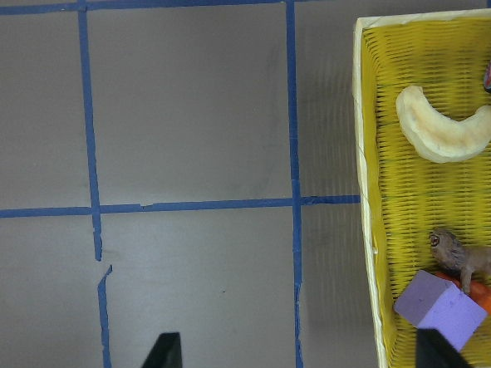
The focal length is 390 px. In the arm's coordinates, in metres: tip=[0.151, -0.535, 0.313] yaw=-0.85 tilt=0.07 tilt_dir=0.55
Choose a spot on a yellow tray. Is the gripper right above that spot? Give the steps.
Yellow tray: at (440, 51)
Going straight down, the gripper lands at: (276, 240)
Gap right in the image ≈ 0.190 m
Gap up in the image ≈ 0.212 m
Image right, in the arm's axes = (cos(yaw), sin(yaw)) = (cos(-0.85), sin(-0.85)) = (0.660, -0.751)
Image up, in the arm's axes = (-sin(yaw), cos(yaw)) = (0.751, 0.660)
Move = gap right × image right + gap up × image up = 0.190 × (0.660, -0.751) + 0.212 × (0.751, 0.660) = (0.285, -0.003) m
New position = tip + move = (0.151, -0.535) + (0.285, -0.003) = (0.436, -0.538) m
Distance to move = √(0.285² + (-0.003)²) = 0.285 m
Lined up (within 0.02 m)? 0.285 ≥ 0.02, so no
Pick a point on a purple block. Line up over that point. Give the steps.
Purple block: at (430, 302)
Going straight down, the gripper lands at: (276, 240)
Gap right in the image ≈ 0.158 m
Gap up in the image ≈ -0.062 m
Image right, in the arm's axes = (cos(yaw), sin(yaw)) = (cos(-0.85), sin(-0.85)) = (0.660, -0.751)
Image up, in the arm's axes = (-sin(yaw), cos(yaw)) = (0.751, 0.660)
Move = gap right × image right + gap up × image up = 0.158 × (0.660, -0.751) + (-0.062) × (0.751, 0.660) = (0.058, -0.160) m
New position = tip + move = (0.151, -0.535) + (0.058, -0.160) = (0.209, -0.695) m
Distance to move = √(0.058² + (-0.160)²) = 0.170 m
Already lined up (within 0.02 m)? 0.170 ≥ 0.02, so no
